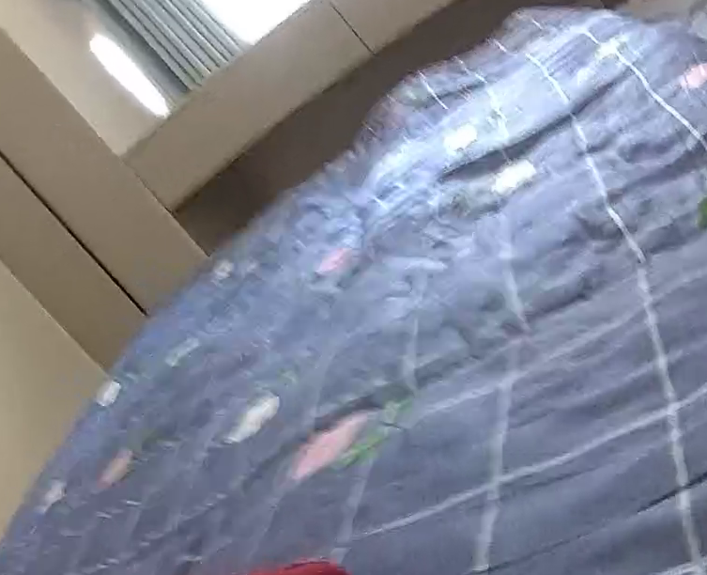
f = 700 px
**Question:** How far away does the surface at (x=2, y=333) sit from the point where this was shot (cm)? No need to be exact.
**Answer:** Somewhere near 184 cm.

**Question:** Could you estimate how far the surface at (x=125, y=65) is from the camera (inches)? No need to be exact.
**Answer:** It's 83 in away.

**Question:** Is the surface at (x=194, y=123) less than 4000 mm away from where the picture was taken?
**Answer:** yes

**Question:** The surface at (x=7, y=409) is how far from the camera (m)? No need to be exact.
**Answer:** The surface at (x=7, y=409) sits about 1.71 m away.

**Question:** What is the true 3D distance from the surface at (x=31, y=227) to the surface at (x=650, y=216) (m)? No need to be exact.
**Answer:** I'd say 1.93 m.

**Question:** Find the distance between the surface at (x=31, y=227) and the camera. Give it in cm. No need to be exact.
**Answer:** The camera is 192 cm from the surface at (x=31, y=227).

